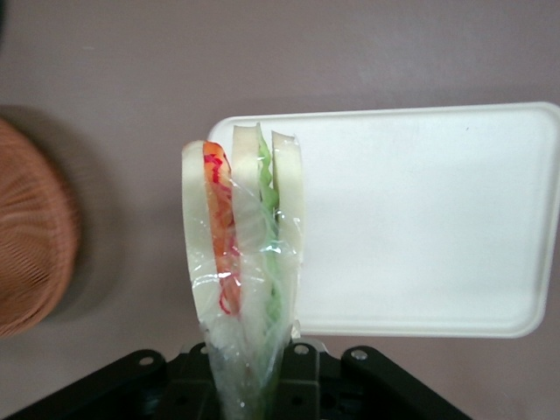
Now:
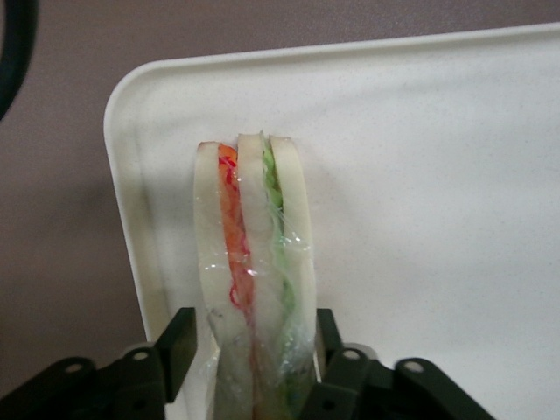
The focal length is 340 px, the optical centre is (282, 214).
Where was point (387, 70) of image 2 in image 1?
[333, 124]
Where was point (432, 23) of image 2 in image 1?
[353, 105]
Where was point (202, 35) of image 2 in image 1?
[254, 106]
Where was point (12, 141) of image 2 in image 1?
[168, 147]
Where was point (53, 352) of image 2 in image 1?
[171, 249]
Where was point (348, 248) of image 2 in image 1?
[315, 204]
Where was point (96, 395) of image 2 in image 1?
on the gripper
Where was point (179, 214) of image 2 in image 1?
hidden
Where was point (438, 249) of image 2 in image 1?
[357, 207]
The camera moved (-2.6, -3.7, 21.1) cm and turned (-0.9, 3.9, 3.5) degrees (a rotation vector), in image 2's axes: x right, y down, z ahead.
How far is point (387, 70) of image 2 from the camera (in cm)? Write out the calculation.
Match in image 1: (333, 124)
Lens distortion: small
Corrected for the turn = (333, 124) rotated by (0.9, -3.9, -3.5) degrees = (304, 117)
Disparity in x = 304 - 387 = -83 px
Pixels from centre = 304 - 282 = 22 px
Depth = (focal length * move right - pixels from centre * move ahead) / disparity = (340 * (-2.6) - 22 * 21.1) / (-83) = (-884 - 464.2) / (-83) = -1348.2 / (-83) = 16.2 cm
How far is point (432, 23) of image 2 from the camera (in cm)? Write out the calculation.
Match in image 1: (353, 105)
Lens distortion: small
Corrected for the turn = (353, 105) rotated by (0.9, -3.9, -3.5) degrees = (323, 97)
Disparity in x = 323 - 432 = -109 px
Pixels from centre = 323 - 282 = 41 px
Depth = (focal length * move right - pixels from centre * move ahead) / disparity = (340 * (-2.6) - 41 * 21.1) / (-109) = (-884 - 865.1) / (-109) = -1749.1 / (-109) = 16.0 cm
